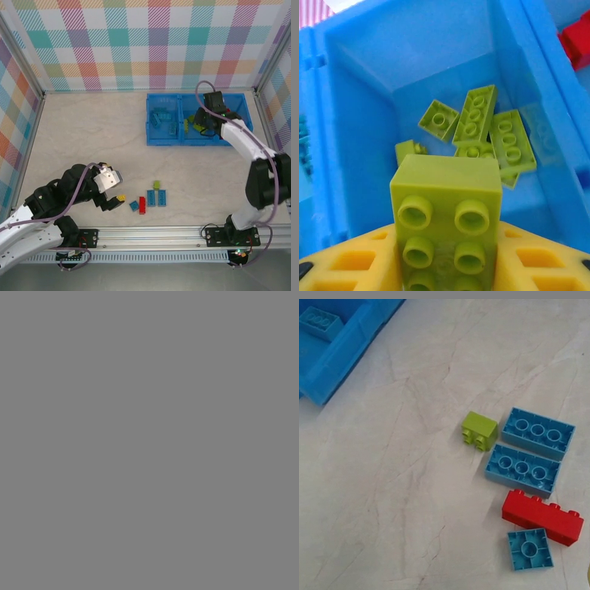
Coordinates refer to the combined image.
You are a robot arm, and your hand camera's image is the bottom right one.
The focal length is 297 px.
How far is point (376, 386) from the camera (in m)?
0.381
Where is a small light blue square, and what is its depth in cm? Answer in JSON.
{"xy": [530, 548], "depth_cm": 24.9}
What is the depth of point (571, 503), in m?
0.274
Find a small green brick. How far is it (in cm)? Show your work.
Position in the image: (478, 429)
Endpoints: (462, 423), (495, 440)
Span in pixels = √((495 − 462)² + (440 − 423)²) = 37 px
Actual span ≈ 3.9 cm
Depth = focal length × actual span / span in pixels = 297 × 3.9 / 37 = 31.3 cm
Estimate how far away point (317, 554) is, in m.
0.297
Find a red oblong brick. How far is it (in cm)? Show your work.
Position in the image: (541, 517)
Endpoints: (504, 502), (580, 532)
Span in pixels = √((580 − 504)² + (532 − 502)²) = 82 px
Actual span ≈ 6.4 cm
Depth = focal length × actual span / span in pixels = 297 × 6.4 / 82 = 23.2 cm
